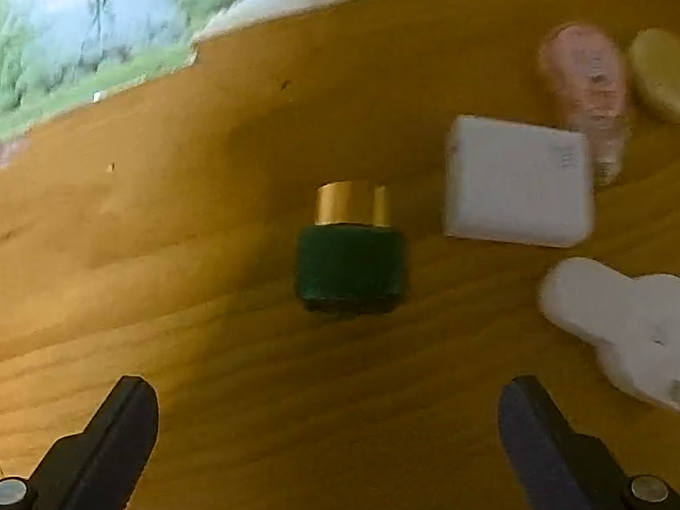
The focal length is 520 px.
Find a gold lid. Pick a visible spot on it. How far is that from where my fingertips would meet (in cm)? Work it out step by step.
Where the fingertips would meet: at (322, 381), depth ≈ 13.1 cm
Gold lid: at (347, 201), depth ≈ 18.1 cm
Forward = object depth − fingertip depth = 18.1 − 13.1 = 5.0 cm
Right of the fingertips ≈ 0.9 cm
Down from the fingertips ≈ -5.0 cm
Straight-line distance = √(forward² + right² + down²) = √(5.0² + 0.9² + (-5.0)²) = 7.1 cm
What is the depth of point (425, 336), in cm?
20.1
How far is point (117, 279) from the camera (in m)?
0.21
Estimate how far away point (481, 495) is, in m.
0.19
